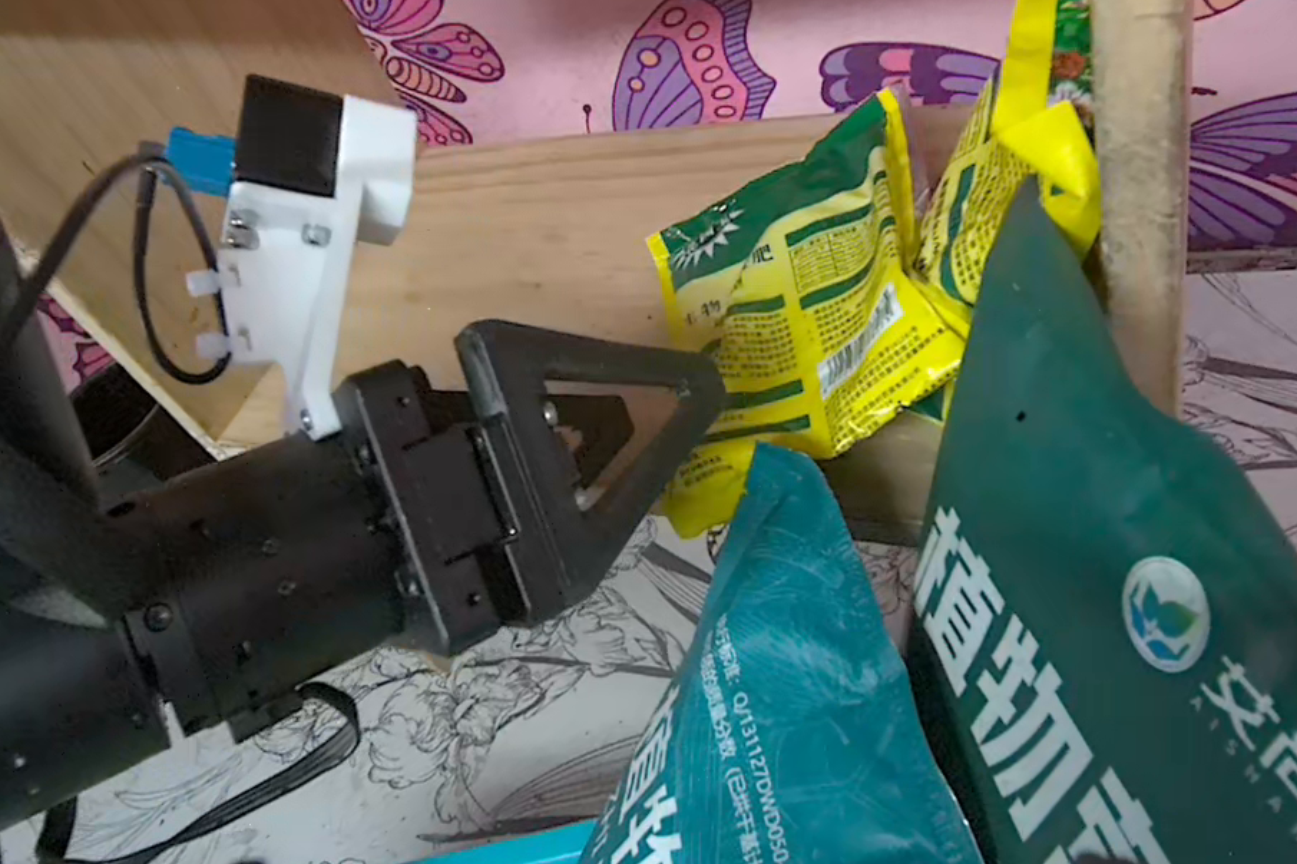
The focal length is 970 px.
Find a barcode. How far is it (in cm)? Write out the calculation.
Location: (840, 364)
Opposite edges: (819, 389), (898, 294)
Size in pixels = √((898 - 819)² + (389 - 294)²) = 124 px
Real size ≈ 3.6 cm
Depth = focal length × real size / size in pixels = 970 × 3.6 / 124 = 28.2 cm
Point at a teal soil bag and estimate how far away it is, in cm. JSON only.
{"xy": [1165, 717], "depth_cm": 17.2}
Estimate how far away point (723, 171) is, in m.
0.43
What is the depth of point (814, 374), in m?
0.30
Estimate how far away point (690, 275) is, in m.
0.36
